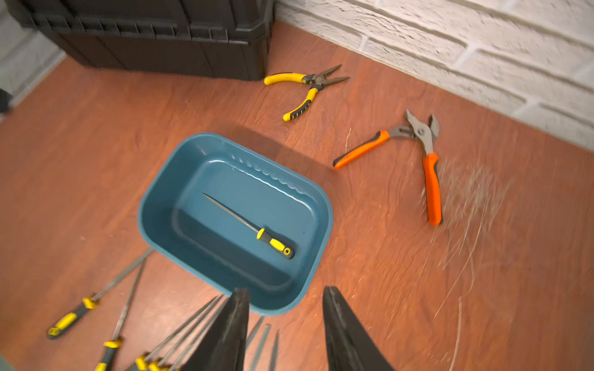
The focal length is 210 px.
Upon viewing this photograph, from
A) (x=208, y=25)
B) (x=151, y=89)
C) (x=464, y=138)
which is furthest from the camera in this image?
(x=151, y=89)

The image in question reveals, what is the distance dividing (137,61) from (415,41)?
1.592ft

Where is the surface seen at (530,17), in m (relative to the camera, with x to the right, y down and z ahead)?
(0.327, -0.209, 0.281)

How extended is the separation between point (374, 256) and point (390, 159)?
0.155 m

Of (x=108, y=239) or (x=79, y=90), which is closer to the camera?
(x=108, y=239)

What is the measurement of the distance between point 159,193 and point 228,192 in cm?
9.6

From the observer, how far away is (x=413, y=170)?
1.160 feet

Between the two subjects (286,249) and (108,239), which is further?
(108,239)

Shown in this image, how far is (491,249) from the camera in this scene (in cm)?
31.8

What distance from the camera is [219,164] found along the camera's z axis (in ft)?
1.158

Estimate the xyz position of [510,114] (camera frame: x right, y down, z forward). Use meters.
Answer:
(0.408, -0.118, 0.382)

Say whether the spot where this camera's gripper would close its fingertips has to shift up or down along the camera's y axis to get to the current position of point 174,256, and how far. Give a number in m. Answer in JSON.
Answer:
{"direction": "down", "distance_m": 0.034}

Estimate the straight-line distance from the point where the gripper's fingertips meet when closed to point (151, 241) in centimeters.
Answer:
24.2

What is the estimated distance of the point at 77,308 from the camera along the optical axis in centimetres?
29.4

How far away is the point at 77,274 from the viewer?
31.4 cm

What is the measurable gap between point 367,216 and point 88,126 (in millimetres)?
516

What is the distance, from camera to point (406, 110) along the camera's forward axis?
1.258ft

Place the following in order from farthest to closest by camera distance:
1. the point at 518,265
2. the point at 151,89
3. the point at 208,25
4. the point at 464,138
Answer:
the point at 151,89, the point at 464,138, the point at 518,265, the point at 208,25

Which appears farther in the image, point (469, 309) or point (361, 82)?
point (361, 82)

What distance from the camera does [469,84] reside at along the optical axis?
377 mm

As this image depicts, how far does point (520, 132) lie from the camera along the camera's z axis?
0.376m

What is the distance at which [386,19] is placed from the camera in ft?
1.186

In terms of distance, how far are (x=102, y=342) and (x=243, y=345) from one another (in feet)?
1.178

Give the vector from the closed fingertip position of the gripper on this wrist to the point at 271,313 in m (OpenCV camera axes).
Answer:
(-0.021, 0.087, 0.141)

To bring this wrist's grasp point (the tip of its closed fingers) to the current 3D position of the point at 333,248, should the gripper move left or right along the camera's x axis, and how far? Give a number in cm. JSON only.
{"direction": "right", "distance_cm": 6.7}

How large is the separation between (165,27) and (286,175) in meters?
0.253

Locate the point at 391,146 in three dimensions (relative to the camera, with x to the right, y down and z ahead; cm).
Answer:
(18.0, -6.1, 36.7)
